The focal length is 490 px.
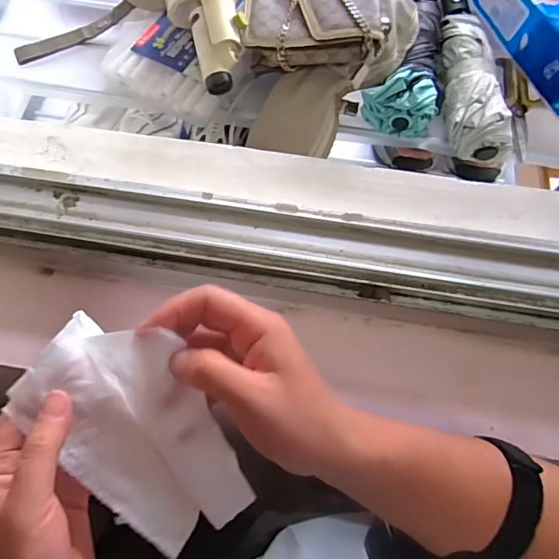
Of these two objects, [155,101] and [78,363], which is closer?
[78,363]

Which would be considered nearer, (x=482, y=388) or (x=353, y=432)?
(x=353, y=432)

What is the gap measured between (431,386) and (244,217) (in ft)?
0.736

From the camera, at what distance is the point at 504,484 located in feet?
1.030

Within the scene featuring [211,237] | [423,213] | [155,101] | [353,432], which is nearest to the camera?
[353,432]

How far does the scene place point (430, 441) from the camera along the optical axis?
0.304 m

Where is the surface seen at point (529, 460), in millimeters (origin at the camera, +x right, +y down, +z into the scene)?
(154, 111, 325)

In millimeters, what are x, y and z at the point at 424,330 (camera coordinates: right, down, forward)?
(131, 45, 461)

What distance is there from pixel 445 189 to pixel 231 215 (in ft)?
0.787

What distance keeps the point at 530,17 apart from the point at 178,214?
488 millimetres

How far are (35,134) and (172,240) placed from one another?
0.787ft

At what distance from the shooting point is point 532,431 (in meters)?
0.452

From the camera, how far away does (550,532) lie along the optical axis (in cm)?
31.5

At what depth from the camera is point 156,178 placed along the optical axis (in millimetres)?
508

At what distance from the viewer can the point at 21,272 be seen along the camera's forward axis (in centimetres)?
46.4

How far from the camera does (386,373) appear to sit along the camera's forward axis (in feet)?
1.475

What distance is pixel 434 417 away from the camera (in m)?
0.430

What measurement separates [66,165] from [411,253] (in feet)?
1.237

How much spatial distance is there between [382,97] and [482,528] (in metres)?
0.436

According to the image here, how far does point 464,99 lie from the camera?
565mm

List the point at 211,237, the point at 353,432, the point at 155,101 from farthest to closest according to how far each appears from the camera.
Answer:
the point at 155,101 > the point at 211,237 > the point at 353,432

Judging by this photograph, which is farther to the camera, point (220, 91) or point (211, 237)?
point (220, 91)

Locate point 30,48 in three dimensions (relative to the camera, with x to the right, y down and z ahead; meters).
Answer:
(-0.338, -0.313, 0.616)
